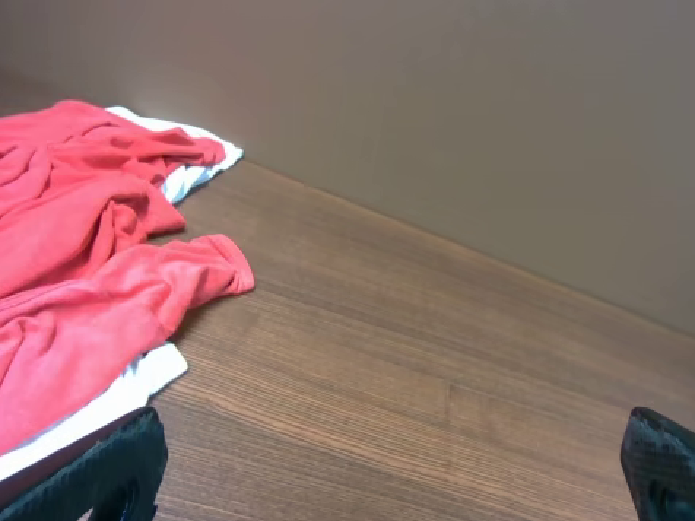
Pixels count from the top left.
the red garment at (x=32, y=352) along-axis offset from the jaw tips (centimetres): 13.5
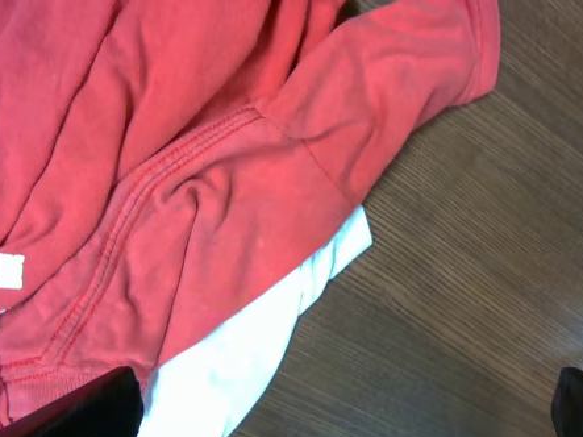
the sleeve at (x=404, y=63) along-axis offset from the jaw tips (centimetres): 14.1
